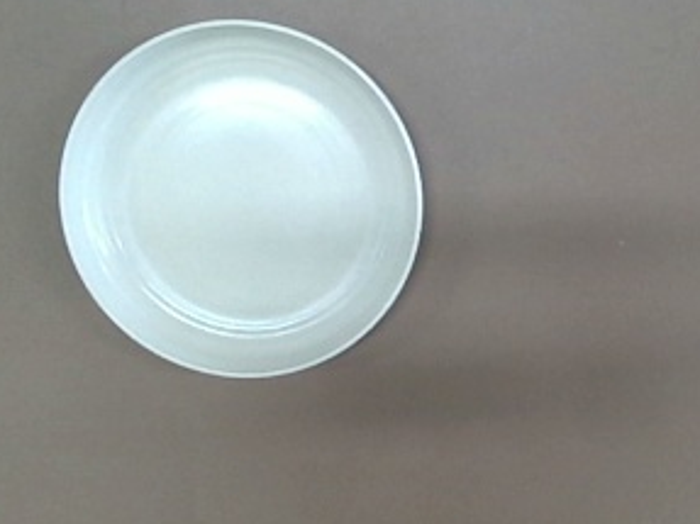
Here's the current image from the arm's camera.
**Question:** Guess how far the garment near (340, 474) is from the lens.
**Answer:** The camera can't see the garment from here.

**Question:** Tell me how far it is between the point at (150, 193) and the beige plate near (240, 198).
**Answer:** Best guess: 51 mm.

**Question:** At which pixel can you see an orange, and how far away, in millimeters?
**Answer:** I can't find the orange in this picture.

